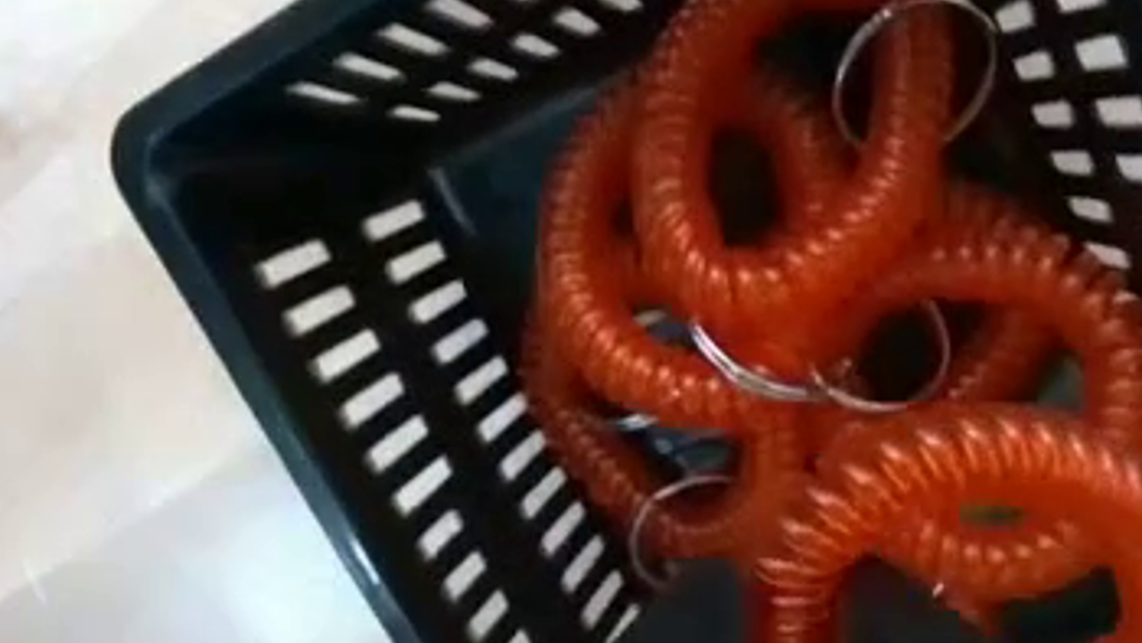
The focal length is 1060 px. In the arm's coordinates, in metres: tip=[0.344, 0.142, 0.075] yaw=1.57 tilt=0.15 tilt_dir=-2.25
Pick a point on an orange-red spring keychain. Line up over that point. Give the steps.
Orange-red spring keychain: pixel (941, 461)
Where the gripper would land: (803, 609)
Error right in the picture ≈ 0.014 m
Error up in the picture ≈ 0.014 m
Picture right, in the arm's axes = (cos(yaw), sin(yaw)) = (cos(1.57), sin(1.57)) = (0.001, 1.000)
Picture up, in the arm's axes = (-sin(yaw), cos(yaw)) = (-1.000, 0.001)
Move = error right × picture right + error up × picture up = 0.014 × (0.001, 1.000) + 0.014 × (-1.000, 0.001) = (-0.014, 0.014) m
New position = tip + move = (0.344, 0.142) + (-0.014, 0.014) = (0.330, 0.156) m
Distance to move = √((-0.014)² + 0.014²) = 0.01980 m
Lined up already (within 0.02 m)? 0.01980 < 0.02, so yes
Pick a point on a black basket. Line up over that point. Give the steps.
Black basket: pixel (331, 164)
Where the gripper would land: (803, 609)
Error right in the picture ≈ -0.067 m
Error up in the picture ≈ 0.044 m
Picture right, in the arm's axes = (cos(yaw), sin(yaw)) = (cos(1.57), sin(1.57)) = (0.001, 1.000)
Picture up, in the arm's axes = (-sin(yaw), cos(yaw)) = (-1.000, 0.001)
Move = error right × picture right + error up × picture up = -0.067 × (0.001, 1.000) + 0.044 × (-1.000, 0.001) = (-0.044, -0.067) m
New position = tip + move = (0.344, 0.142) + (-0.044, -0.067) = (0.300, 0.075) m
Distance to move = √((-0.044)² + (-0.067)²) = 0.080 m
Lined up already (within 0.02 m)? 0.080 ≥ 0.02, so no
